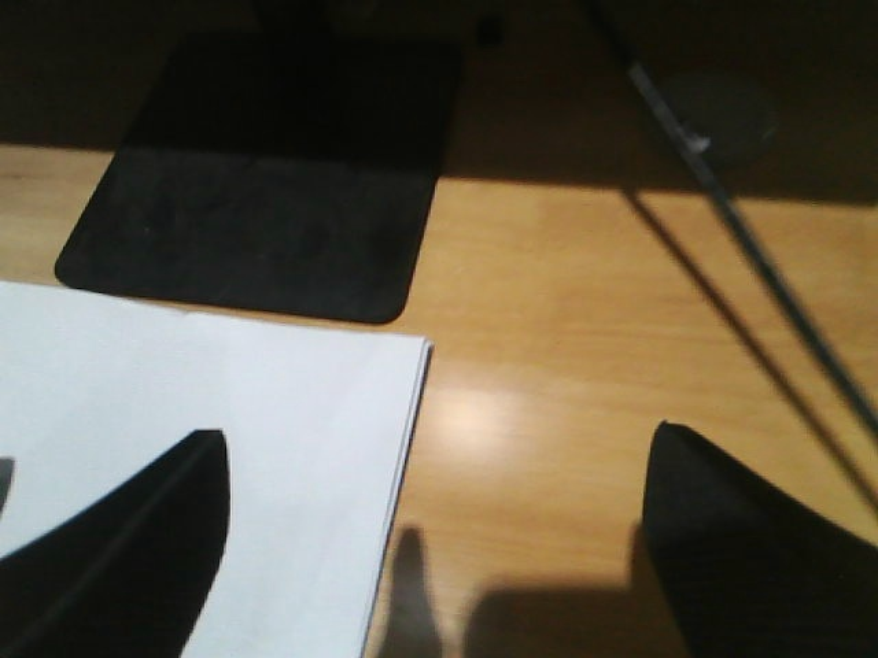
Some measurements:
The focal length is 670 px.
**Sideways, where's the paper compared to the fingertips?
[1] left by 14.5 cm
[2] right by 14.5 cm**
1

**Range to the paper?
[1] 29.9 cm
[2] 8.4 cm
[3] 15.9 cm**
1

